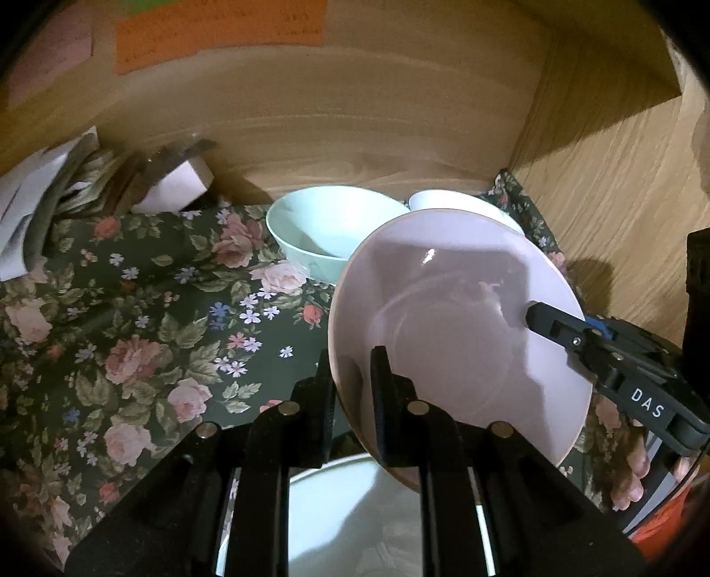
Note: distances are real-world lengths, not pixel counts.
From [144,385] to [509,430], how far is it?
0.760ft

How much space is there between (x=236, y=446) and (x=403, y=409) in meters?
0.052

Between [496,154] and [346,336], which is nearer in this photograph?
[346,336]

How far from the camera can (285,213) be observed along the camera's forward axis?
0.879ft

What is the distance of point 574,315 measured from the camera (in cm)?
13.1

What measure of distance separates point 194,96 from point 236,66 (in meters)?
0.049

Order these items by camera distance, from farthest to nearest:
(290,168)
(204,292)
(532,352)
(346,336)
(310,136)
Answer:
(290,168), (310,136), (204,292), (532,352), (346,336)

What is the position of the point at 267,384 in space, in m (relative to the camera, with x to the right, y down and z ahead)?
(-0.063, 0.071, 0.180)

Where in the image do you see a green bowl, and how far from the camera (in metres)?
(320, 227), 0.297 metres

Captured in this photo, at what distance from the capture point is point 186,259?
200 mm

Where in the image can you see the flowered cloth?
[133, 311]

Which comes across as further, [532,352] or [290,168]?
[290,168]

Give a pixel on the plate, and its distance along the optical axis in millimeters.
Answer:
[457, 320], 163 millimeters

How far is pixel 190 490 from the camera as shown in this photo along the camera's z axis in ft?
0.133

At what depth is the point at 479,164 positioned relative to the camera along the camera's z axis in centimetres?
35.5

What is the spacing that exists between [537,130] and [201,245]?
455 millimetres

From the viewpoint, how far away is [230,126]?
8.65 inches

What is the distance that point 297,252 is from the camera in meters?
0.204

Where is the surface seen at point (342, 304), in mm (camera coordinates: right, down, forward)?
(-5, 8, 119)

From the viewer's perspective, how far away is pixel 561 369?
0.418 feet
